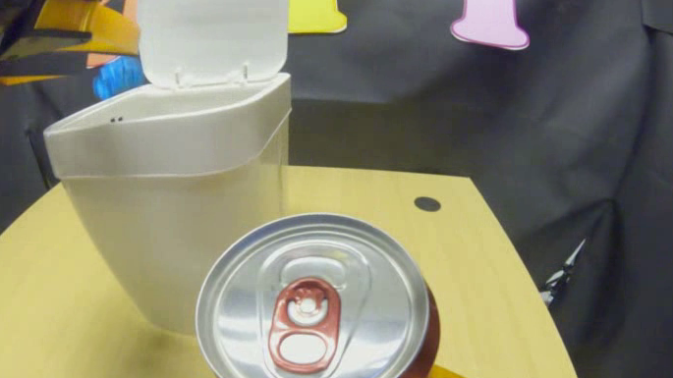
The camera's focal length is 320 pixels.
Which is the more faraway one, point (303, 244) or point (103, 199)?
It would be point (103, 199).
Give me the range from the camera to point (84, 196).
Estimated at 20.6 centimeters.
I'm trying to tell which is farther from the camera, point (431, 122) or point (99, 193).
Point (431, 122) is further.
Of point (440, 107) and point (334, 356), which sits deeper in the scene?
Point (440, 107) is the more distant one.
Estimate how far point (103, 199) lies from point (303, 244) in the physical scene.
Looks like 21.3 centimeters.
